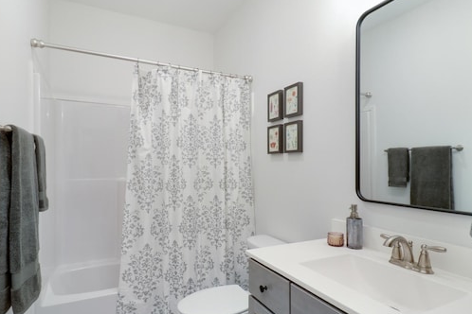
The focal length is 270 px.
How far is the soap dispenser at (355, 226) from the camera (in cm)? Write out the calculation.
Endpoints: (354, 203), (354, 249)
Real span ≈ 21.0 cm
Apparent span = 249 - 203 = 46 px
Depth = focal length × real span / apparent span = 270 × 21.0 / 46 = 123.3 cm
